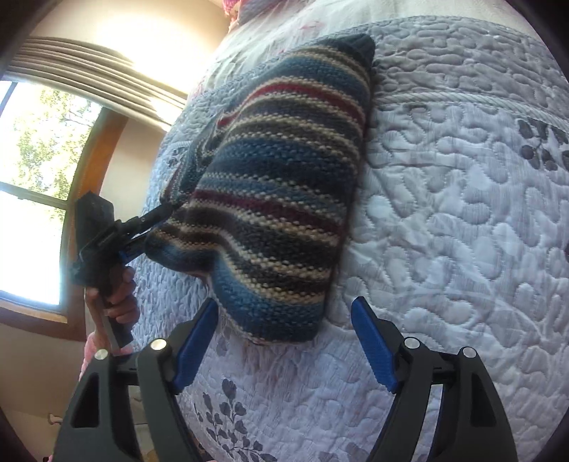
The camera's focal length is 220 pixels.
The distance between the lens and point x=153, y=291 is 0.341 m.
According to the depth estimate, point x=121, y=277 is 0.196 m from the camera.
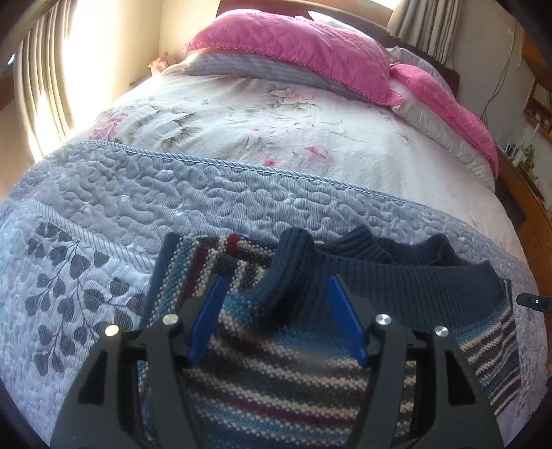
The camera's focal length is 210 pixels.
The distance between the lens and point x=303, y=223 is 0.234 m.
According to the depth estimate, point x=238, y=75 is 0.501 m from the camera.
